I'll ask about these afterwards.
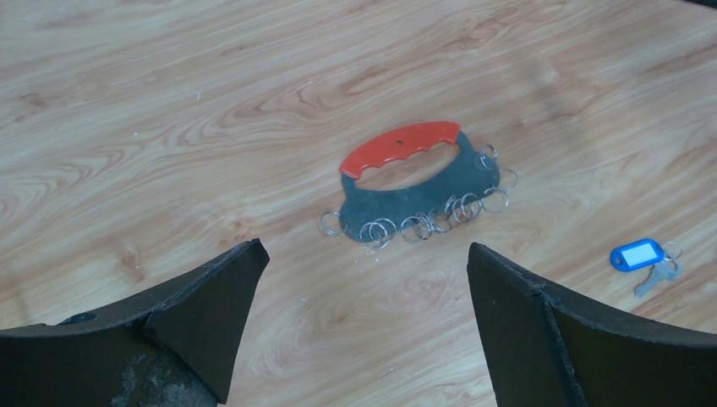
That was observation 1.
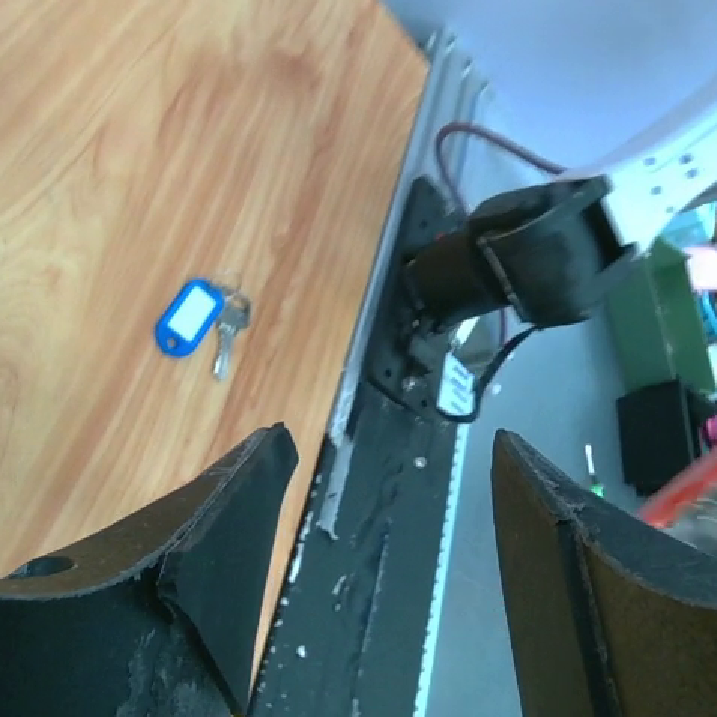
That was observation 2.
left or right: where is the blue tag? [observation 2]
left
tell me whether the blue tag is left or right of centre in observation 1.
right
